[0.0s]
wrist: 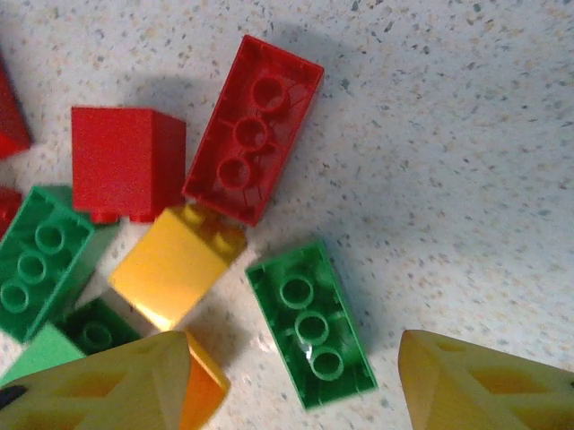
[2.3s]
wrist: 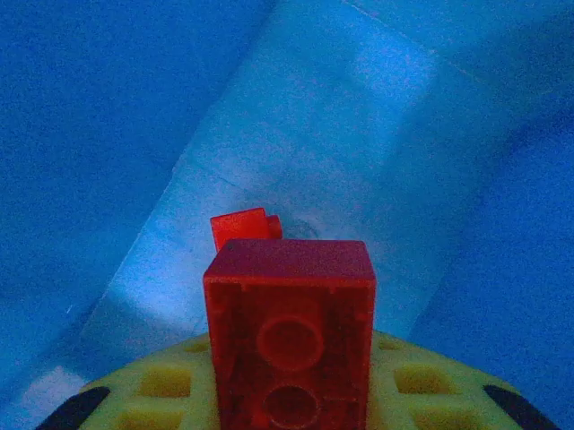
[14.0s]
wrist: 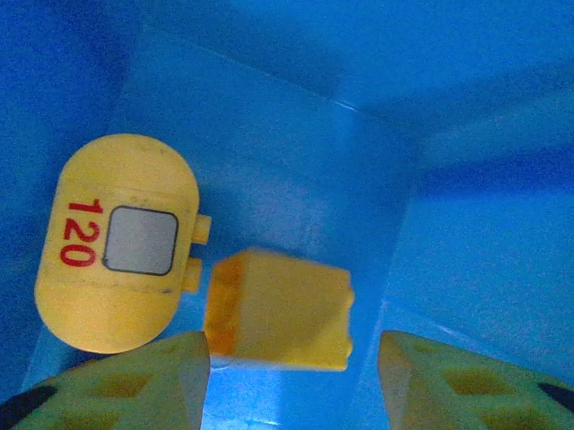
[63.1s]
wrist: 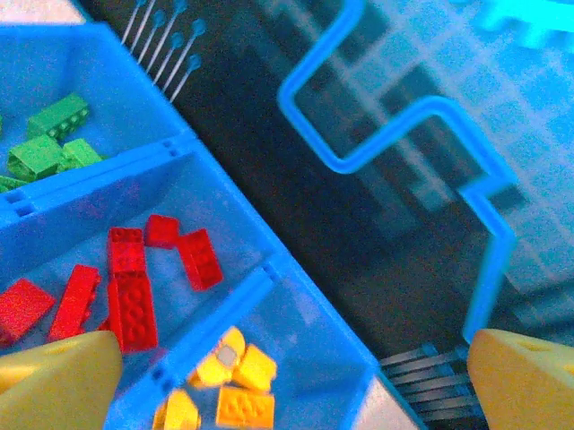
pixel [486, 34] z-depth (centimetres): 30.1
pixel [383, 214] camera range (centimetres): 42.4
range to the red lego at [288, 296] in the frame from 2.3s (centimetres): 6.5
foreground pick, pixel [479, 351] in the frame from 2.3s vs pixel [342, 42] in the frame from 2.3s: pixel [479, 351] in the frame from 2.3s
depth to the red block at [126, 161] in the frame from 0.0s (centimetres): 12.7
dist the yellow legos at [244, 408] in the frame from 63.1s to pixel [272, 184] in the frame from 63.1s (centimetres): 27.7
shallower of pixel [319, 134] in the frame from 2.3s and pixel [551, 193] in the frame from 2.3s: pixel [551, 193] in the frame from 2.3s
